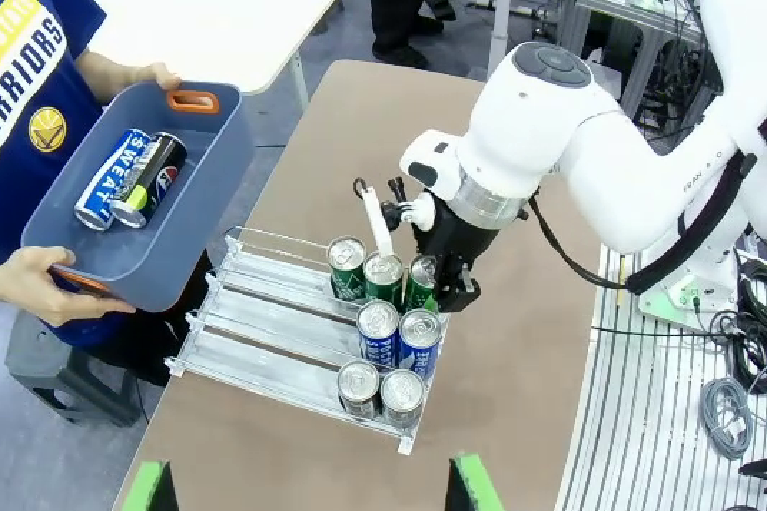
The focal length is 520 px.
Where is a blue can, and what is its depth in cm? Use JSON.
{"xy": [92, 209], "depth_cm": 56.2}
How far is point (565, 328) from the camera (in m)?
0.72
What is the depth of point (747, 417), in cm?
69.8
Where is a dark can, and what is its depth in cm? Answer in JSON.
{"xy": [146, 185], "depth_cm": 56.8}
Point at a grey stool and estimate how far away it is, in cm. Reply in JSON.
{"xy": [45, 364], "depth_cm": 137.1}
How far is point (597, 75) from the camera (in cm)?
176.2
